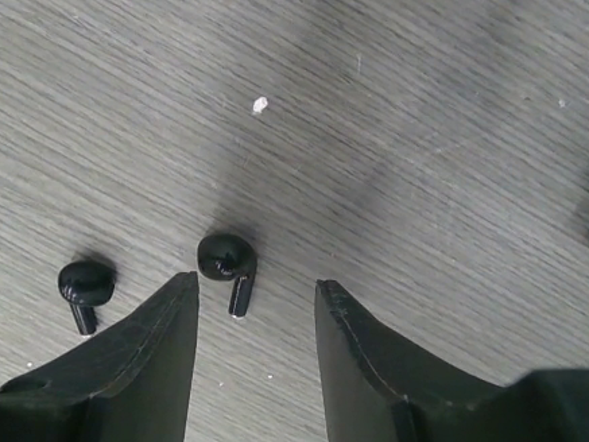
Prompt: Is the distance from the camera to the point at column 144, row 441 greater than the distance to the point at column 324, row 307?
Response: No

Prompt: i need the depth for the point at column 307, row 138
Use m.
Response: ~0.154 metres

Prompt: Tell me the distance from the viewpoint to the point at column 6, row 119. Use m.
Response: ~0.157 metres

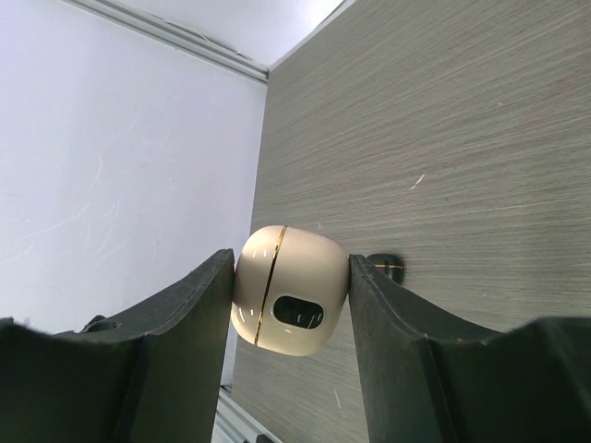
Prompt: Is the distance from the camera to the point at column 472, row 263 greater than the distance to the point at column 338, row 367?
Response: No

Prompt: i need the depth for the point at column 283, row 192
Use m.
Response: ~0.669 metres

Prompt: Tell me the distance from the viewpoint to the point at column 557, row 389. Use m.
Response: ~0.037 metres

